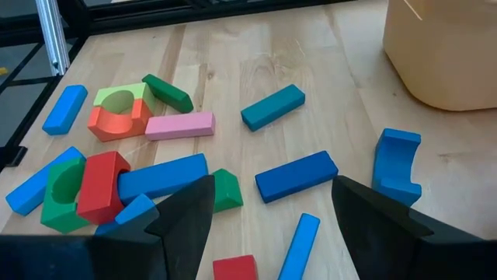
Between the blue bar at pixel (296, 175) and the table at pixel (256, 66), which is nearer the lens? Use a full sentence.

Comparing how far the table at pixel (256, 66) and the blue bar at pixel (296, 175) are from the camera, the nearer is the blue bar.

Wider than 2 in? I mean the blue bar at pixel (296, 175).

No

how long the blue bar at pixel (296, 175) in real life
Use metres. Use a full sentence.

End to end, the blue bar at pixel (296, 175) spans about 0.072 m.

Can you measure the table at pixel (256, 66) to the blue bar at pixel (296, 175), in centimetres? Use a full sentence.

The segment joining the table at pixel (256, 66) and the blue bar at pixel (296, 175) has a length of 18.1 cm.

